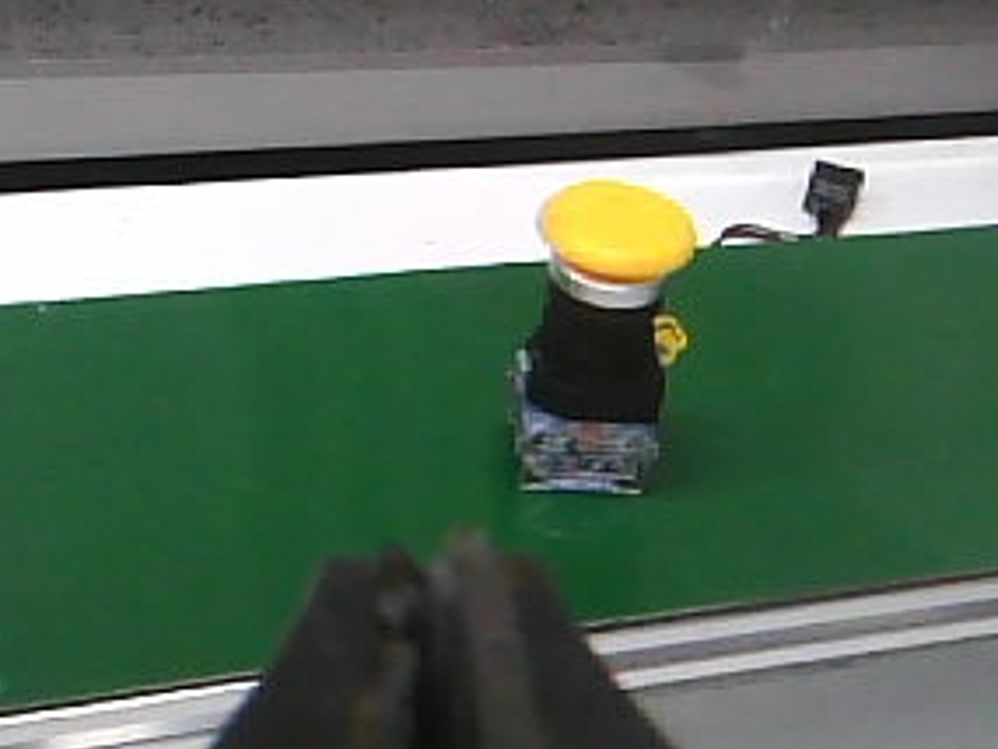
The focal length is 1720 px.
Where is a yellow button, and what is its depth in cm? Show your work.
Pixel: (618, 232)
Opposite edges: (541, 231), (695, 231)
Size in pixels = 695 − 541 = 154 px
True size ≈ 3.8 cm
Distance = focal length × true size ÷ size in pixels = 1720 × 3.8 ÷ 154 = 42.4 cm
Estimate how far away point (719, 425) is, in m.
0.47
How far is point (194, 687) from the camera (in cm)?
37.5
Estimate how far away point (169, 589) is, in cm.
39.8
